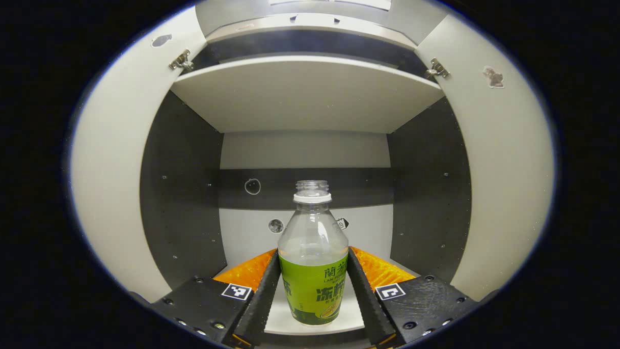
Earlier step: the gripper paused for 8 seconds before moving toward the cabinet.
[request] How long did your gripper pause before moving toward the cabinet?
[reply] 8 seconds
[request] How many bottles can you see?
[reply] There is one bottle.
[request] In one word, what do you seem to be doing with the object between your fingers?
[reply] Grasping
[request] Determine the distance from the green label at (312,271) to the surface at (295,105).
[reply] 305 millimeters
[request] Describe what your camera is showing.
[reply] A clear, uncapped bottle with a green label stands between two gripper fingers, in front of an open cabinet with pale doors and dark inner sides.
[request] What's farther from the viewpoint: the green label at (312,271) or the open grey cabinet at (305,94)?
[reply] The open grey cabinet
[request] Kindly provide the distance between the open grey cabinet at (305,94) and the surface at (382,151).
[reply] 296 millimeters
